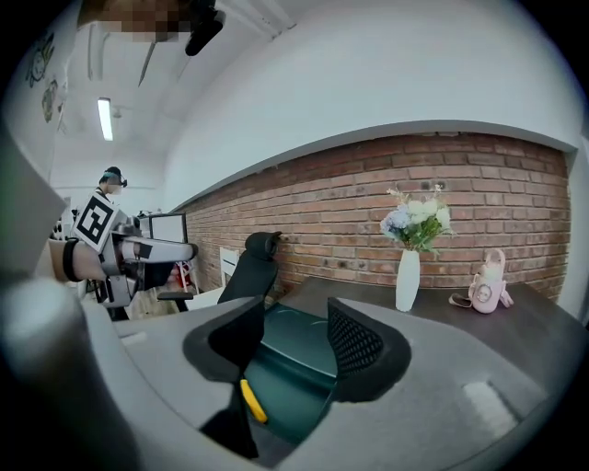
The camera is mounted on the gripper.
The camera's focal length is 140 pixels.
depth gap the spot at x=250, y=119 vs the spot at x=309, y=348: 0.54 m
the spot at x=363, y=292 observed depth: 0.52 m
the spot at x=222, y=203 distance to camera: 1.23 m
estimated 3D distance, the spot at x=222, y=203 to the spot at x=170, y=229: 0.64 m
